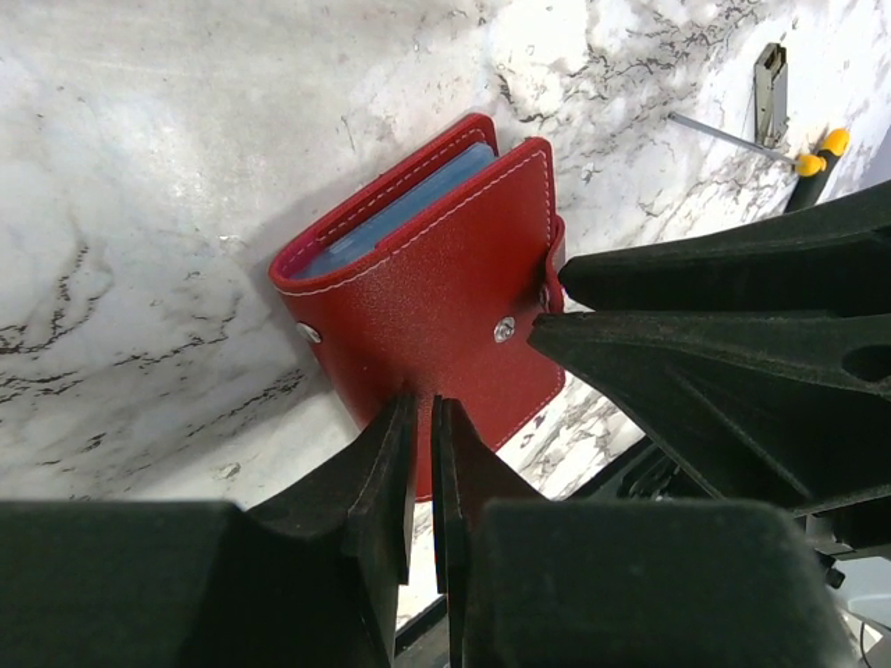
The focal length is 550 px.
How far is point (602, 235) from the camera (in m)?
0.23
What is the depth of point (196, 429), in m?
0.13
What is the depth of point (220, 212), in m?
0.11
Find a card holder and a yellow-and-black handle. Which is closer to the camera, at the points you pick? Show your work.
Card holder: at (428, 316), depth ~ 13.9 cm
Yellow-and-black handle: at (815, 167), depth ~ 36.3 cm
Comparison: 13.9 < 36.3
Closer to the camera: card holder
